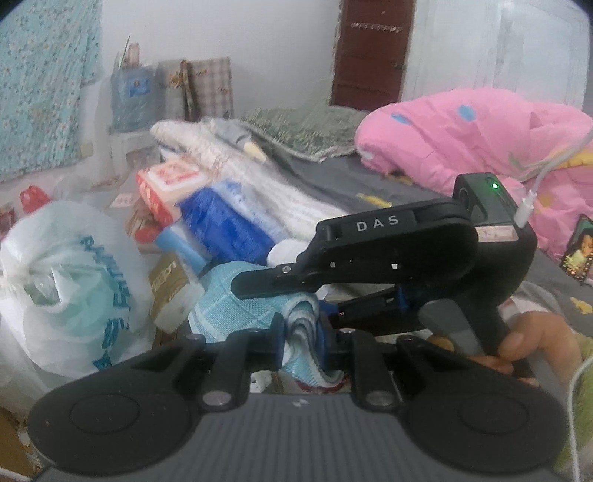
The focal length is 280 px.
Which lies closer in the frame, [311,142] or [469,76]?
[311,142]

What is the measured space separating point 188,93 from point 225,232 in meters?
1.644

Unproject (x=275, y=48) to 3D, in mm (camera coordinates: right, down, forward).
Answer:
(-173, -1638, 1813)

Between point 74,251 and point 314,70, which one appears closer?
point 74,251

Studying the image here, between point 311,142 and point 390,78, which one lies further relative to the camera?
point 390,78

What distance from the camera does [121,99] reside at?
3.819 ft

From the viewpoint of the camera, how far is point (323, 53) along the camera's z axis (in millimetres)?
2185

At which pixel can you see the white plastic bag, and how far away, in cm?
(70, 282), 16.1 cm

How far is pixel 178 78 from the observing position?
1359mm

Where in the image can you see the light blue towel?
(237, 300)

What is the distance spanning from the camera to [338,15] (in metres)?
2.053

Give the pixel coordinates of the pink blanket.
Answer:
(467, 137)

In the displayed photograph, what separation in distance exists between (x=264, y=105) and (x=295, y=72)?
18.18 inches

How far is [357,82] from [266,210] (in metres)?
2.649

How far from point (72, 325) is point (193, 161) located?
14.44 inches

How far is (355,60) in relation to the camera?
223.8cm

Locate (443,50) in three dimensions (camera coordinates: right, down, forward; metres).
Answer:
(1.262, -1.737, 1.694)

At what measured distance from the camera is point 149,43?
3.784 ft

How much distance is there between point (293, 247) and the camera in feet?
0.855

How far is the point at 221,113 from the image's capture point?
5.451ft
